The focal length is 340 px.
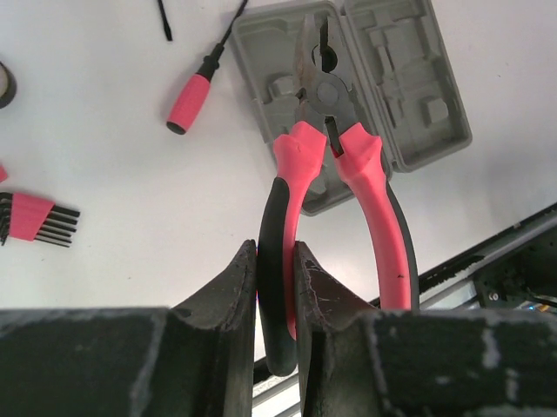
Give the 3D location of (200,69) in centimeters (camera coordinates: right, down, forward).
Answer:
(-7.5, -13.0, 31.2)

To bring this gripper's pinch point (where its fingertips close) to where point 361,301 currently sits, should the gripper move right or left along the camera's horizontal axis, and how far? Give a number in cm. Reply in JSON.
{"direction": "right", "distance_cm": 2.2}

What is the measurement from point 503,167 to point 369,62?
9.94 inches

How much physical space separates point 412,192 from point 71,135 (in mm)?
363

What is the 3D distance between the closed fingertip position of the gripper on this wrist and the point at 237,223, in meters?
0.189

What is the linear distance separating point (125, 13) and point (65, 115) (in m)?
0.107

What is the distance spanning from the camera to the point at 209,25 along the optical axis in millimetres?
328

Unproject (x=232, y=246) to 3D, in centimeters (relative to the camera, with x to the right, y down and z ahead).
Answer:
(-4.7, 3.6, 33.2)

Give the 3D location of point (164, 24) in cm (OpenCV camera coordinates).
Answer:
(-10.8, -17.1, 31.0)

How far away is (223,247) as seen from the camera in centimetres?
32.8

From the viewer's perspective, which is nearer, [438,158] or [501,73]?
[438,158]

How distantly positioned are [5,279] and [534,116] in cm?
66.2

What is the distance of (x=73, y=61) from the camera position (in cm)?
28.6

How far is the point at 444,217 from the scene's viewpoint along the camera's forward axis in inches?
16.81

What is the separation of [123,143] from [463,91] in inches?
16.51

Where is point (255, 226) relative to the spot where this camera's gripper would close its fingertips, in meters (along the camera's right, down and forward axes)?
(-0.023, -0.001, 0.191)

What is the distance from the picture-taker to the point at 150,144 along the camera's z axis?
1.007 ft

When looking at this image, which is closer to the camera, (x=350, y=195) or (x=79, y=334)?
(x=79, y=334)

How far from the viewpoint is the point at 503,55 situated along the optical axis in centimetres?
47.1

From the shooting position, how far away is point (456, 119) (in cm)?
41.6

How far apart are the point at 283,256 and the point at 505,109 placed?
48.8 centimetres

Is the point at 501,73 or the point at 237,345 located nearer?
the point at 237,345

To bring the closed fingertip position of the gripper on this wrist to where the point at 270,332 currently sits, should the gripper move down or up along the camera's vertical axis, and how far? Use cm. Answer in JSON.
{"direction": "down", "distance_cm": 2.9}

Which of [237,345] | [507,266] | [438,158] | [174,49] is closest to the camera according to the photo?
[237,345]

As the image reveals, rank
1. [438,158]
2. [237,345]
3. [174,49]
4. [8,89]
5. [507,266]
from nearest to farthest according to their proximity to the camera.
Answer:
1. [237,345]
2. [8,89]
3. [174,49]
4. [438,158]
5. [507,266]

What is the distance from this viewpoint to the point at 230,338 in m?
0.053

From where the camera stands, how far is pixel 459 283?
0.434 meters
